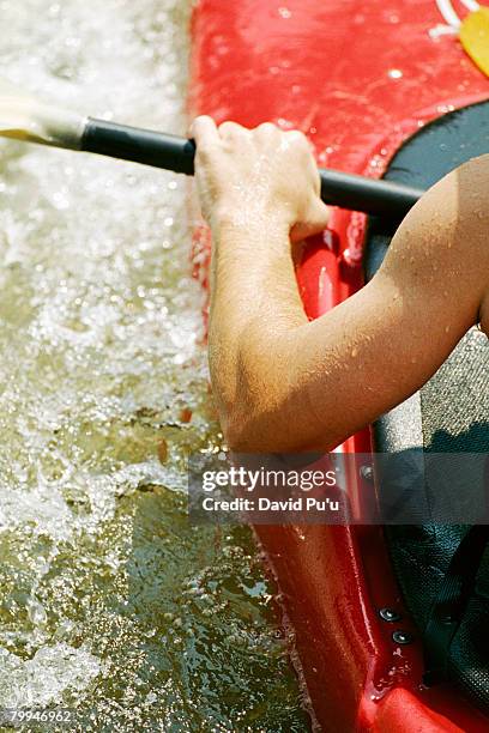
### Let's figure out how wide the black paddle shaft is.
around 0.03 m

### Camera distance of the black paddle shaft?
around 1.77 m

